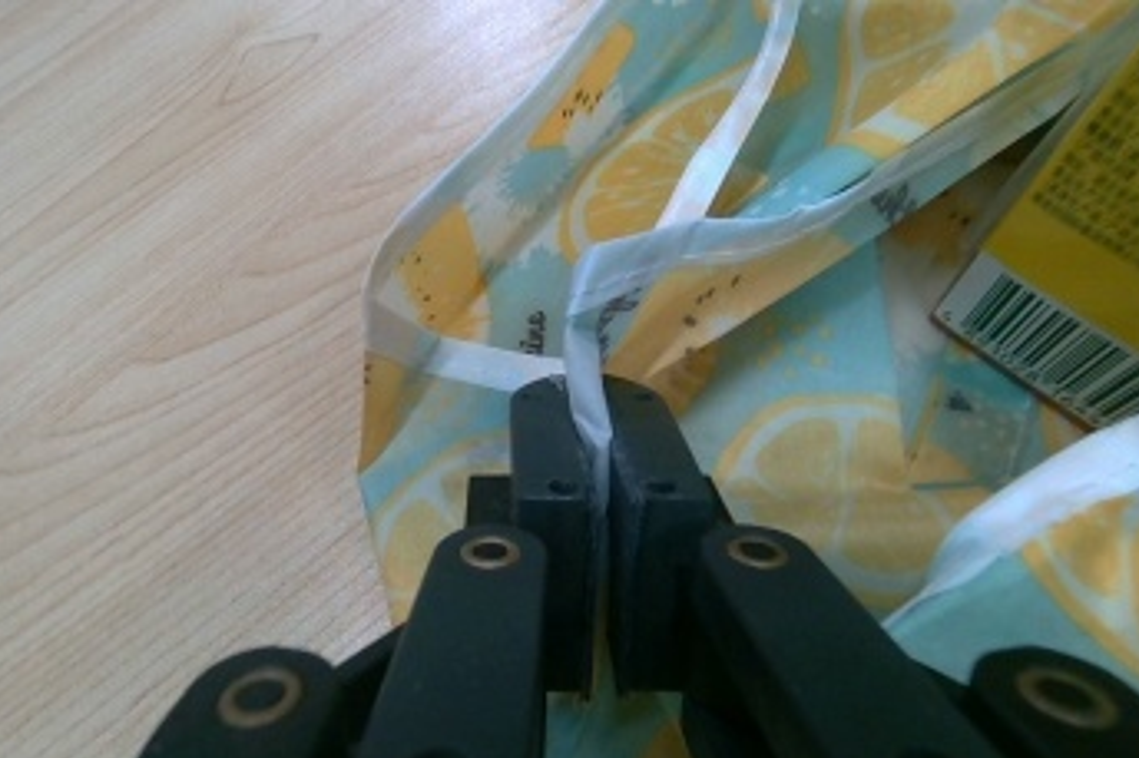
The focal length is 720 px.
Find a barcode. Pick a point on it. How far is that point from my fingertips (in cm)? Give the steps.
Where the fingertips would meet: at (568, 445), depth: about 11.4 cm
Barcode: at (1071, 349), depth: about 10.9 cm
Forward = object depth - fingertip depth = 10.9 - 11.4 = -0.5 cm
Right of the fingertips: about 7.7 cm
Down from the fingertips: about -1.5 cm
Straight-line distance = sqrt(forward^2 + right^2 + down^2) = sqrt((-0.5)^2 + 7.7^2 + (-1.5)^2) = 7.9 cm
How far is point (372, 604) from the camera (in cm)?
12.4
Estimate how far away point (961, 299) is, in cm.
12.1
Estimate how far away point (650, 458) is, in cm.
8.4
